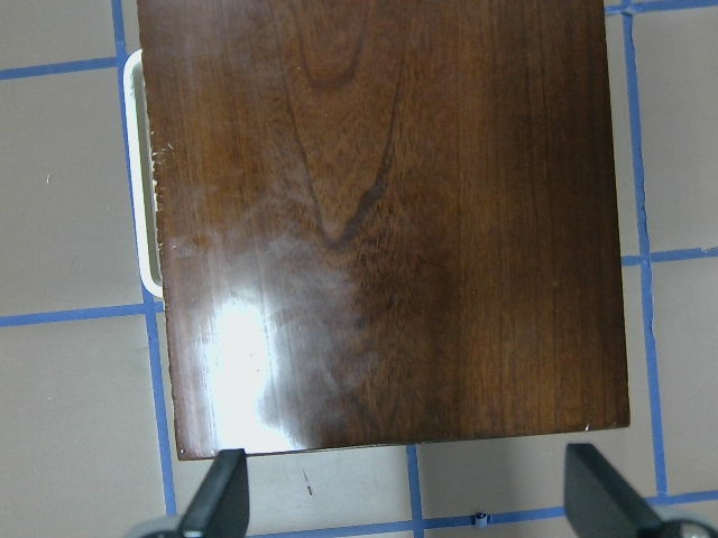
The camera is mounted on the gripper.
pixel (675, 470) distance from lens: 56.2 centimeters.
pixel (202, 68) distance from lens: 23.1 centimeters.
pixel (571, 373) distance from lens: 25.4 centimeters.
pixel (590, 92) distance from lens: 24.1 centimeters.
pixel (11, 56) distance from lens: 46.5 centimeters.
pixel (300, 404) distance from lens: 24.8 centimeters.
